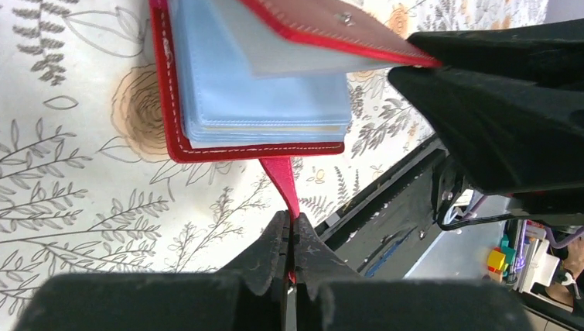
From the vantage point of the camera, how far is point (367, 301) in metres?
0.032

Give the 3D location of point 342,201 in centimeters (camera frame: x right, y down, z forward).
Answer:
(3.8, 2.7, 25.3)

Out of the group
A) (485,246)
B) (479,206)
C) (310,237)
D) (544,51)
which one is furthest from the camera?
(485,246)

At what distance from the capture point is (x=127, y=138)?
5.24 inches

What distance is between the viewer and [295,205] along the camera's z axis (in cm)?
14.7

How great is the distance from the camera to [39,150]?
0.114m

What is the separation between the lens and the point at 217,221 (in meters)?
0.175

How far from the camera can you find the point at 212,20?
0.384 ft

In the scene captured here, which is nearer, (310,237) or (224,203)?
(310,237)

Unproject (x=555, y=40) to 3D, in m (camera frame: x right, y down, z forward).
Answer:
(0.103, -0.049, 0.129)

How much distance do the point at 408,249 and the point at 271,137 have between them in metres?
0.278

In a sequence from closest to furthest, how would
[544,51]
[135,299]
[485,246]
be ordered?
[135,299]
[544,51]
[485,246]

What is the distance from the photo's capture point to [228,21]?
11.6 centimetres

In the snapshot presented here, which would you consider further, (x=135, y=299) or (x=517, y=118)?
(x=517, y=118)

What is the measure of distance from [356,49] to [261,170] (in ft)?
0.321

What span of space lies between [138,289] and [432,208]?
398 millimetres

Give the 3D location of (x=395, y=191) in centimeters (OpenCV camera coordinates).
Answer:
(9.9, 2.5, 31.6)

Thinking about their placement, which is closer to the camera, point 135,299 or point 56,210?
point 135,299

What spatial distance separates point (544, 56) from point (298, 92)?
10.1cm

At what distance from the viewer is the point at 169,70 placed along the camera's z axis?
0.391ft

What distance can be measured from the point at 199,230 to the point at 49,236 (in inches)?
2.50

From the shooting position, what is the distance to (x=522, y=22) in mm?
456

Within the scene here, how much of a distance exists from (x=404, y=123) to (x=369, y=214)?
3.37 inches
